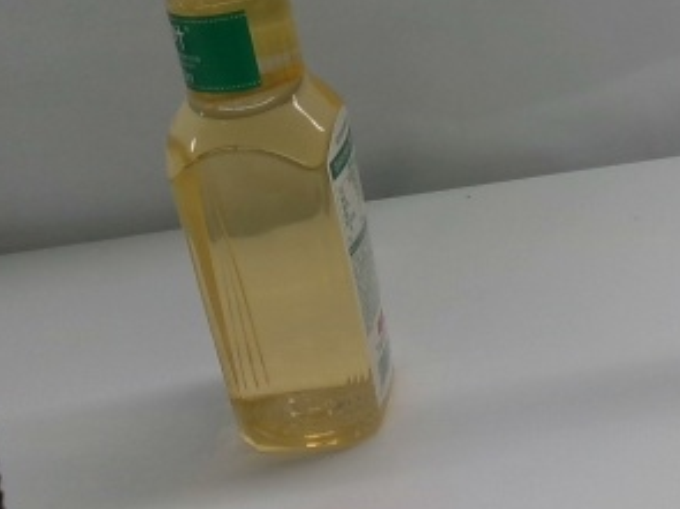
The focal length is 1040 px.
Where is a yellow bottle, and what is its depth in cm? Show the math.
Pixel: (273, 279)
Opposite edges: (175, 191), (356, 157)
Size in pixels = √((356 − 175)² + (191 − 157)²) = 184 px
Physical size ≈ 6.3 cm
Depth = focal length × physical size ÷ size in pixels = 1040 × 6.3 ÷ 184 = 35.6 cm
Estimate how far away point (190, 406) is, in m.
0.44
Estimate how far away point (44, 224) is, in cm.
60.0
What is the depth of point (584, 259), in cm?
49.7
